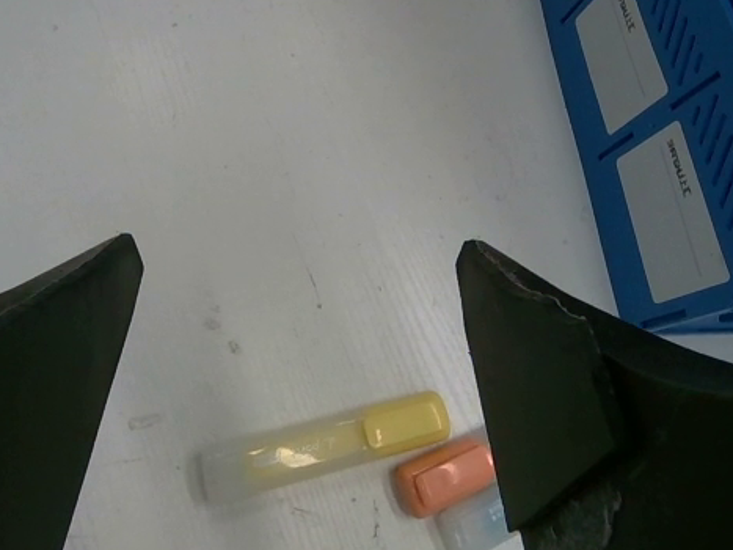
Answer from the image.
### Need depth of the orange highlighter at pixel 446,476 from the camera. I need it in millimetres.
280mm.

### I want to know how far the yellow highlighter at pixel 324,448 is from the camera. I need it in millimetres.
278mm.

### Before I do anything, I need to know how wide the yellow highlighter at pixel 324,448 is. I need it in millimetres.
24mm.

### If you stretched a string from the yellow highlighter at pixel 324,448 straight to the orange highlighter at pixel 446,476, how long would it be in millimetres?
58mm.

